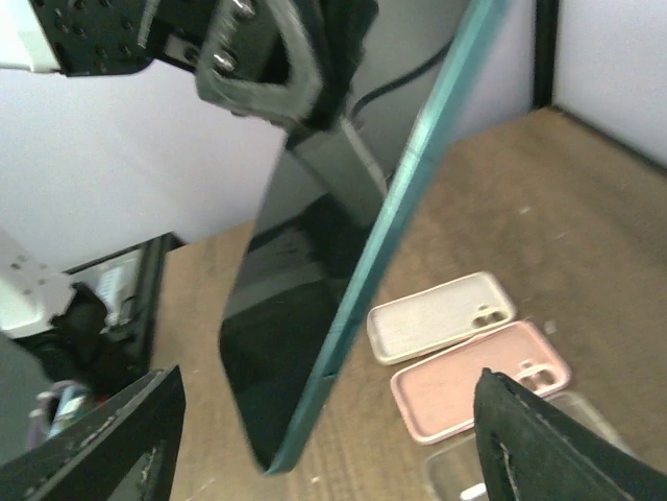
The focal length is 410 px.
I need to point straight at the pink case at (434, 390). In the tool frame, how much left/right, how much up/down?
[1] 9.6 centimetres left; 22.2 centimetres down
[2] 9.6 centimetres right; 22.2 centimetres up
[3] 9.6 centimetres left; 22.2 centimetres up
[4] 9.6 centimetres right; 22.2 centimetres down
[4] 9.6 centimetres right; 22.2 centimetres down
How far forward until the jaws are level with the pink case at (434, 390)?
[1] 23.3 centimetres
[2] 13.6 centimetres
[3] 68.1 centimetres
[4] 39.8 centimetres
[1] 23.3 centimetres
